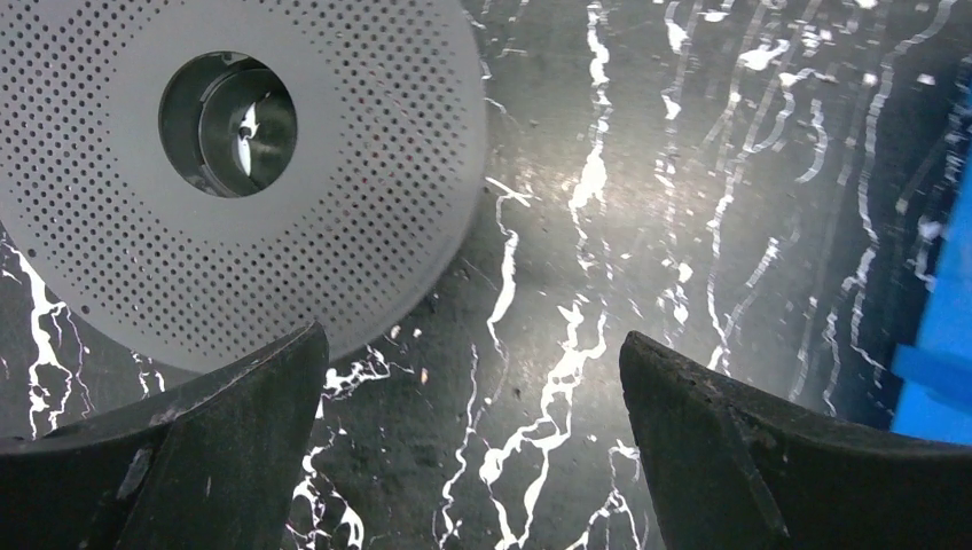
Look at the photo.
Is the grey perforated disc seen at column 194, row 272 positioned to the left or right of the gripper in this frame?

Should be left.

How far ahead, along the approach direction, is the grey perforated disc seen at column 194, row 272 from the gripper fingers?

Around 4.4 cm forward.

